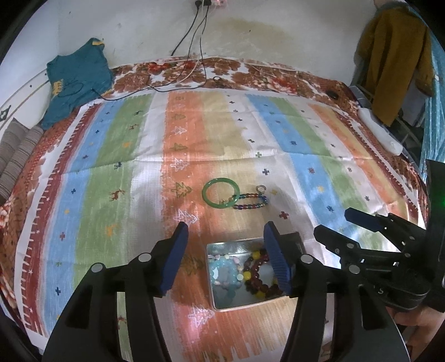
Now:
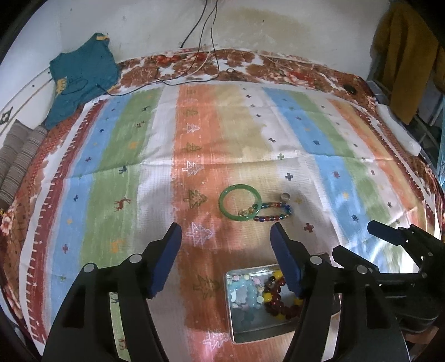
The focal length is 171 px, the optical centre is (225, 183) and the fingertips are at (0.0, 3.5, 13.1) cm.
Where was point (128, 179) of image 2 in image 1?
[122, 173]
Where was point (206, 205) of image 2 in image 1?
[191, 195]
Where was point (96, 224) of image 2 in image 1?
[92, 212]
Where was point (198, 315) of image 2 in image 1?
[183, 290]
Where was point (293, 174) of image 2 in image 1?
[269, 170]
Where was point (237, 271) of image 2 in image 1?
[218, 251]
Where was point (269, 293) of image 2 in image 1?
[248, 272]
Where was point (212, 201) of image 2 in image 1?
[196, 192]
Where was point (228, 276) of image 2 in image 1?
[210, 256]
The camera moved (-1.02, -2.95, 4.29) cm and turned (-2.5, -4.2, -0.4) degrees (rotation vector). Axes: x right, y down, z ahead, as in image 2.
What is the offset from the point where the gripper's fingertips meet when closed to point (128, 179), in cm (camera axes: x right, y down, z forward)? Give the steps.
In image 1: (122, 173)
Lens distortion: too large to triangulate
Depth ≈ 29.9 cm
Right of the camera ≈ -19.3 cm
Down from the camera ≈ -0.8 cm
From the fingertips = (right, down, depth) - fingertips = (-19.3, -0.8, 29.9) - (0.0, 3.5, 13.1) = (-19.3, -4.3, 16.8) cm
Between the fingers? no
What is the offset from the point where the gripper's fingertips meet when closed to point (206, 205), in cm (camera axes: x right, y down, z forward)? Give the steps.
In image 1: (191, 195)
Lens distortion: small
Corrected for the turn = (191, 195) rotated by (2.5, 4.2, 0.4) degrees = (204, 187)
Shift in y = 187 - 205 = -18 px
Pixels from centre = 187 - 183 = 4 px
Depth = (focal length * move down - pixels from centre * move ahead) / shift = (171 * (-2.95) - 4 * 4.29) / (-18) = (-504.45 - 17.16) / (-18) = -521.61 / (-18) = 29.0 cm
Right of the camera = (x - centre x) * depth / focal length = (206 - 225) * 29.0 / 171 = -3.2 cm
Down from the camera = (y - centre y) * depth / focal length = (205 - 183) * 29.0 / 171 = 3.7 cm
From the fingertips = (right, down, depth) - fingertips = (-3.2, 3.7, 29.0) - (0.0, 3.5, 13.1) = (-3.2, 0.2, 15.9) cm
Between the fingers? no
